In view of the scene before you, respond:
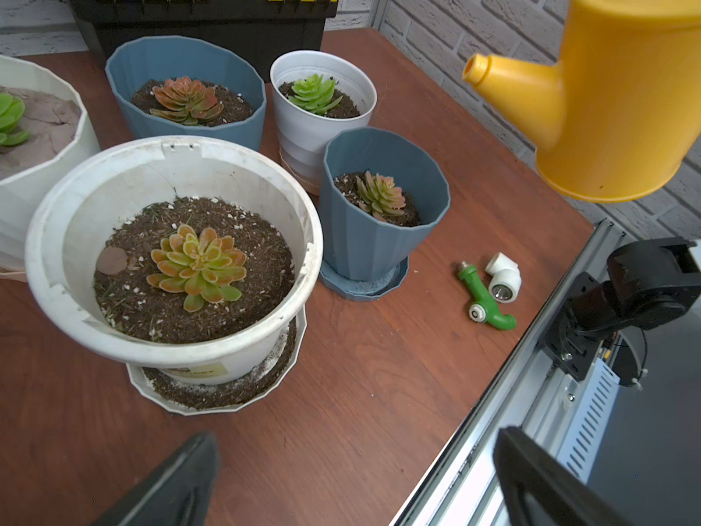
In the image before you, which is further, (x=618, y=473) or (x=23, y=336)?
(x=618, y=473)

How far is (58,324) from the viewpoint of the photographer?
14.8 centimetres

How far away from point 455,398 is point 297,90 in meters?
0.394

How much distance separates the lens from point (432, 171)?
13.21 inches

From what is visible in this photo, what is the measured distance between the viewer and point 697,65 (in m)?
0.146

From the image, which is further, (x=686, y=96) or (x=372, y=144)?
(x=372, y=144)

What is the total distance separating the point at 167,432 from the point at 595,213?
84.5 cm

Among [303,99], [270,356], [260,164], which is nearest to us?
[260,164]

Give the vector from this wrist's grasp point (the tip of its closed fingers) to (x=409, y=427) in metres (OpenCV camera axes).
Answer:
(0.060, 0.111, 0.215)

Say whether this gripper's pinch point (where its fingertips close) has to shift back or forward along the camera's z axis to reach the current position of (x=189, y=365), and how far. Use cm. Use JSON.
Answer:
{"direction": "forward", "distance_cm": 6.3}

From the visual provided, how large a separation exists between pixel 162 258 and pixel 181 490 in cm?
16.9

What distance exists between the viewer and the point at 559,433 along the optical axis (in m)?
0.346

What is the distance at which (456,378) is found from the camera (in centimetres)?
35.1

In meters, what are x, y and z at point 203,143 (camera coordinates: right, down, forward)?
(-0.114, -0.087, 0.235)

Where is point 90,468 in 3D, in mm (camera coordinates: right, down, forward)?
(-201, 149, 230)

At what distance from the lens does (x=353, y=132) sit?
335 millimetres

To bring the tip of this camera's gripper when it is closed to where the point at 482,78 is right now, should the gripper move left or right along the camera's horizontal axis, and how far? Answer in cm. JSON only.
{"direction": "right", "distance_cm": 8.7}

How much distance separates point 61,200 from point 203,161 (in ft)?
0.297

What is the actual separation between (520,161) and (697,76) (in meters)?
0.545

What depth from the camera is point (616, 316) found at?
362 mm

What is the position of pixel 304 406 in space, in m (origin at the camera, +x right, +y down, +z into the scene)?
(-0.045, 0.133, 0.291)

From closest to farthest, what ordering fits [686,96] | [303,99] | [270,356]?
[686,96] → [270,356] → [303,99]

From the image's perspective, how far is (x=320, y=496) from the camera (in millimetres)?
260

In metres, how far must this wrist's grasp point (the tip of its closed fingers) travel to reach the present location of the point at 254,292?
0.159

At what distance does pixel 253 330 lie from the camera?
0.169 m

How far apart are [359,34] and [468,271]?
24.52 inches

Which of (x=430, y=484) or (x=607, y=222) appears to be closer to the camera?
(x=430, y=484)
